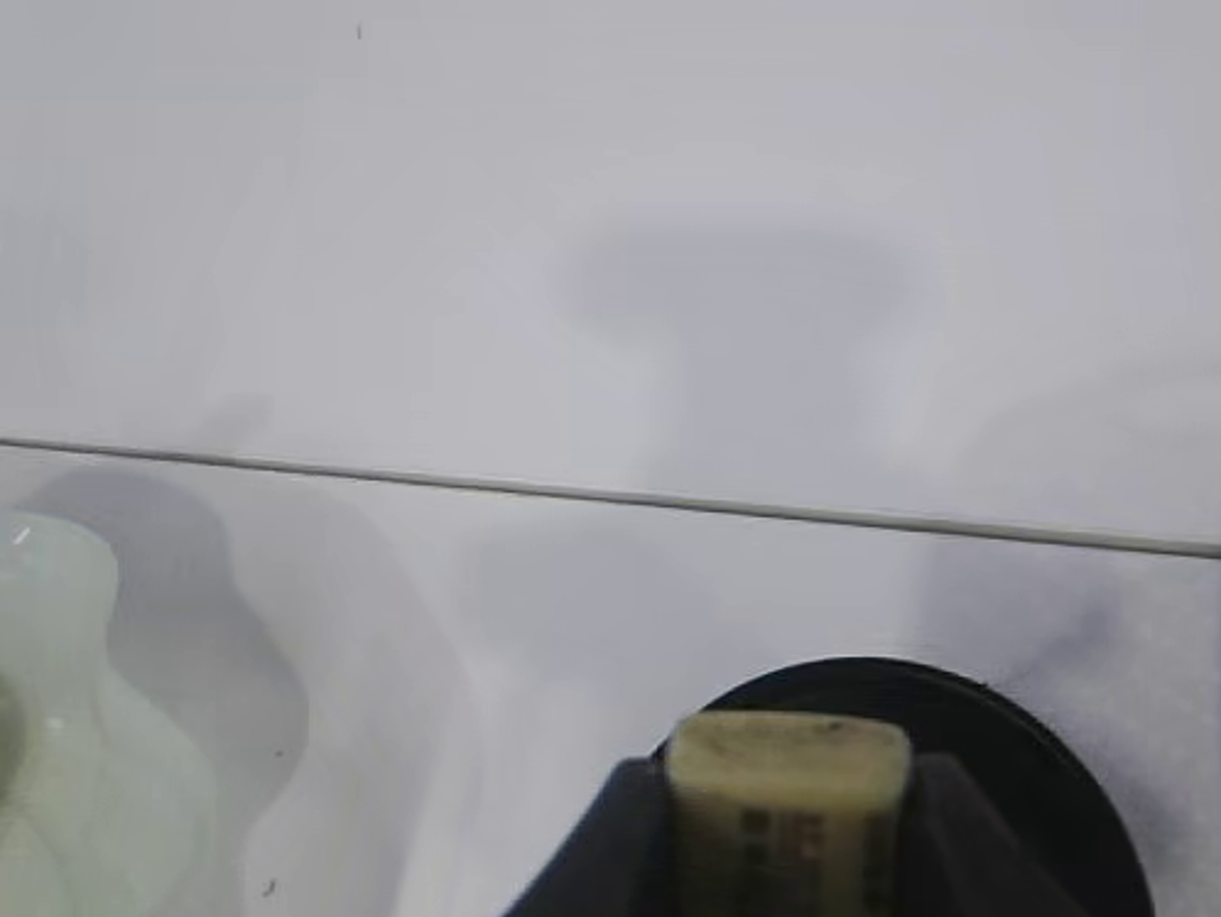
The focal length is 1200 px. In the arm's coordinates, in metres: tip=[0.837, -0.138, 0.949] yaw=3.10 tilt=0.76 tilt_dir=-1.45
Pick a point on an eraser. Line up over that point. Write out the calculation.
Eraser: at (785, 881)
Where the gripper would land: (777, 792)
Offset right in the image ≈ 0.002 m
Offset up in the image ≈ -0.009 m
Image right, in the arm's axes = (cos(yaw), sin(yaw)) = (cos(3.10), sin(3.10)) = (-0.999, 0.042)
Image up, in the arm's axes = (-sin(yaw), cos(yaw)) = (-0.042, -0.999)
Move = offset right · image right + offset up · image up = 0.002 · (-0.999, 0.042) + (-0.009) · (-0.042, -0.999) = (-0.002, 0.009) m
Target = tip + move = (0.837, -0.138) + (-0.002, 0.009) = (0.835, -0.129) m
Distance to move = √((-0.002)² + 0.009²) = 0.009 m
Lined up to begin with (within 0.02 m)? 0.009 < 0.02, so yes
